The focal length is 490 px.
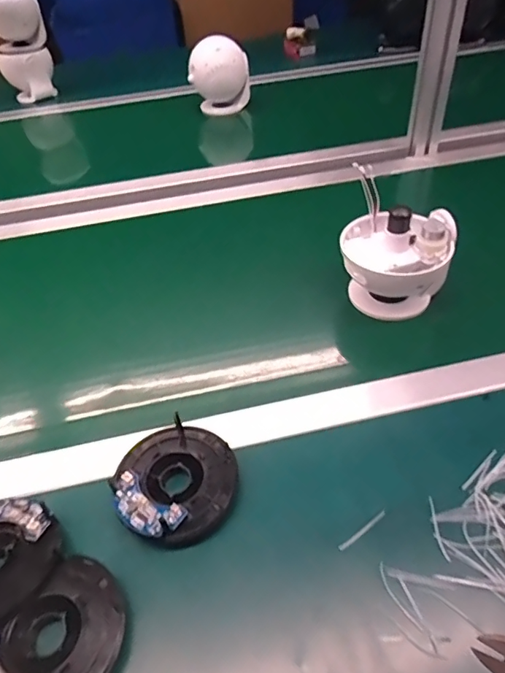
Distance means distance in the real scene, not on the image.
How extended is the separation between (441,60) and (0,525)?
2.701 ft

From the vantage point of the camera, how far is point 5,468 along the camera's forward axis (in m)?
0.443

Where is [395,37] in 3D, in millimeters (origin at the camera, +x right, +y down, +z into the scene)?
(360, -750, 1220)

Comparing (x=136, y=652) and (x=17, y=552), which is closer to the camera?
(x=136, y=652)

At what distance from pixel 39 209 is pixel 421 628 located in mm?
745

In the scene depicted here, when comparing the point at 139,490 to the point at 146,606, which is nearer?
the point at 146,606

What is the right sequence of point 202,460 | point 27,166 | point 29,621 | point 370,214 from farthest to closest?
point 27,166, point 370,214, point 202,460, point 29,621

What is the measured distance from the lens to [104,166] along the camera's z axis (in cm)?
125.1

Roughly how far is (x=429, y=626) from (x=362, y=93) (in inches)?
44.12

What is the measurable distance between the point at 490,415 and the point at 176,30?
7.346ft

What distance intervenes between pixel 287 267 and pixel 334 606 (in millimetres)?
569

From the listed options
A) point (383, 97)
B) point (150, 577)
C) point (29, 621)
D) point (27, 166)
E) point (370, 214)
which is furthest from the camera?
point (27, 166)

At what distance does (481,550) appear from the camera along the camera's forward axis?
0.365 m

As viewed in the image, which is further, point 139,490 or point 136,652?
point 139,490

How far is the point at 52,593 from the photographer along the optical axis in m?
0.345

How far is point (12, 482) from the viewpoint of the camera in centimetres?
42.8

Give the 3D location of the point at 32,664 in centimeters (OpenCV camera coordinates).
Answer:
(-14.3, 21.3, 31.6)

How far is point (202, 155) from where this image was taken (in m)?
1.098

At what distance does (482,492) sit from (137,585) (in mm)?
282

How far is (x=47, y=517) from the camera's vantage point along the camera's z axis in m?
0.382

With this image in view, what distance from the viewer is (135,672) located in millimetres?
325

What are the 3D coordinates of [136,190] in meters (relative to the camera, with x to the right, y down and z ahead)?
(-0.191, -0.241, 0.805)

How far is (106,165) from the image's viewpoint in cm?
124.5
